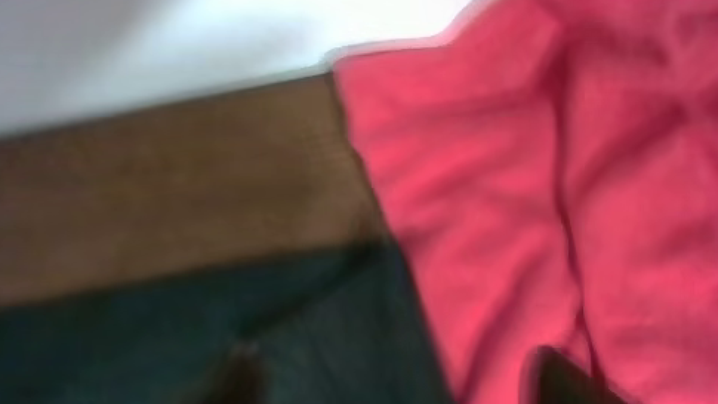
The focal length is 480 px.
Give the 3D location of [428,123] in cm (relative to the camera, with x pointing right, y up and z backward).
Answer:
(2.6, 2.9, -17.8)

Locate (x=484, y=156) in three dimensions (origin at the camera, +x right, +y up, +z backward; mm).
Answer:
(46, 17, -172)

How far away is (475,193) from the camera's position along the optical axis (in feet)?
0.561

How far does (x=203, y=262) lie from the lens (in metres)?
0.185

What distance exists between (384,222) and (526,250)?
5.2 centimetres

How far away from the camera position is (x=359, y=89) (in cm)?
18.4

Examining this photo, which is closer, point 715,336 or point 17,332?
point 715,336

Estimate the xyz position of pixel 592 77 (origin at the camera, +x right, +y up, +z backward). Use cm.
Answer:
(8.4, 4.5, -16.6)

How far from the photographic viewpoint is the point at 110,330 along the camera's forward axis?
7.04 inches

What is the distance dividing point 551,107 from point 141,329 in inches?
6.64

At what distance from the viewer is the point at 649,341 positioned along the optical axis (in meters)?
0.159

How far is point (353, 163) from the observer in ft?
0.624

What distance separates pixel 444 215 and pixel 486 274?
0.083ft

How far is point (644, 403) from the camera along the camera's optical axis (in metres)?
0.156

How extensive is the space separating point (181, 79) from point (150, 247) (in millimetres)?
69

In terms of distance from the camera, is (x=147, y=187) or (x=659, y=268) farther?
(x=147, y=187)

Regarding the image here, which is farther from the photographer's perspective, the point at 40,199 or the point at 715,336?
the point at 40,199

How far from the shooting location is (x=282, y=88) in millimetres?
197

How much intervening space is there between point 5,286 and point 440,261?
16.1 cm

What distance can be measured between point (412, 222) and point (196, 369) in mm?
92

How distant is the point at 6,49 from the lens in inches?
6.75
